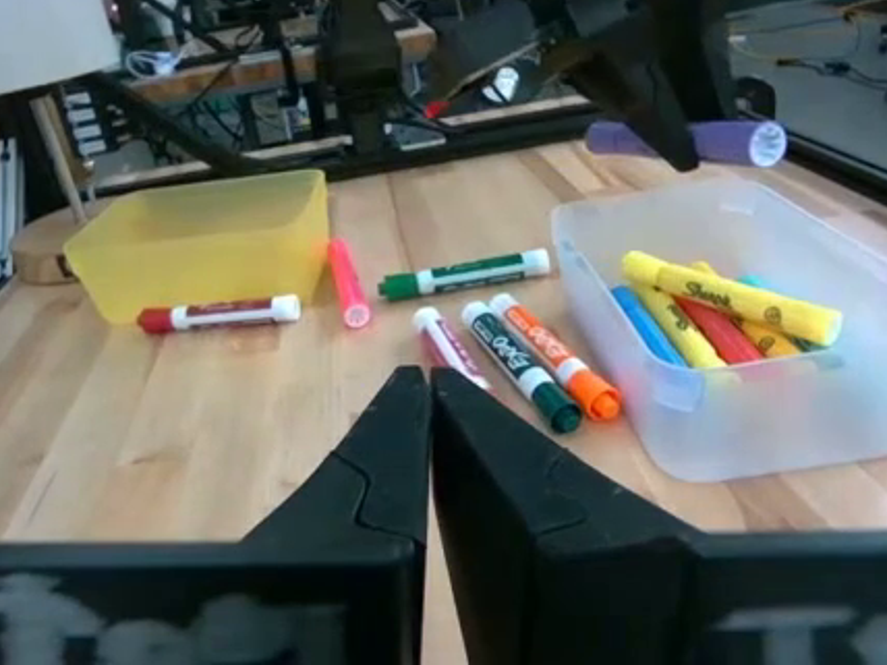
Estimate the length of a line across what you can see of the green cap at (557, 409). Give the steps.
Physical span ≈ 2.7 cm
Endpoints: (536, 387), (575, 427)
Apparent span = sqrt((575 - 536)^2 + (427 - 387)^2) = 56 px
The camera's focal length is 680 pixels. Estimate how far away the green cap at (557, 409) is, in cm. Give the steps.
Depth = focal length * physical span / apparent span = 680 * 2.7 / 56 = 32.8 cm
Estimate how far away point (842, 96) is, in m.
3.41
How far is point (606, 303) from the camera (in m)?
0.33
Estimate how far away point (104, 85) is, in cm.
66.3
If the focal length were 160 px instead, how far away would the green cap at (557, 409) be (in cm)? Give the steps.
Depth = focal length * physical span / apparent span = 160 * 2.7 / 56 = 7.7 cm
